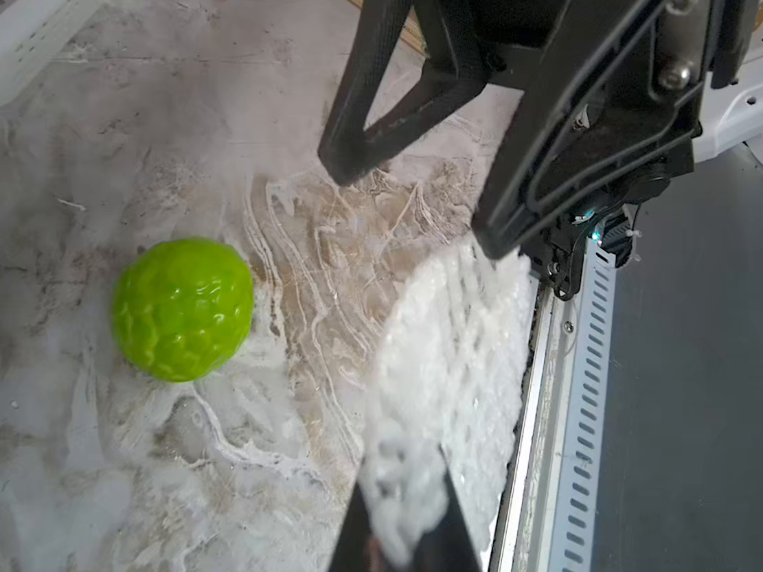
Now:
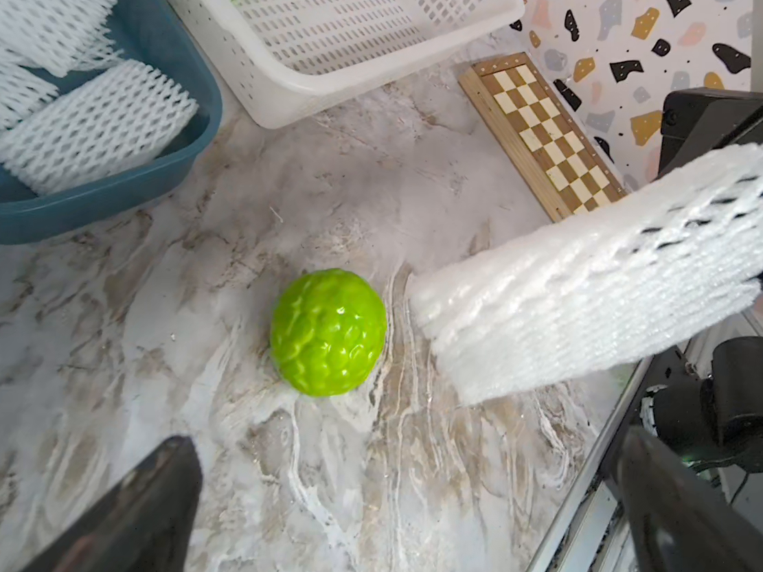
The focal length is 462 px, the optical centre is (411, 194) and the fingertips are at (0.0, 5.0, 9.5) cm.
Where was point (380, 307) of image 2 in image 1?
[235, 250]
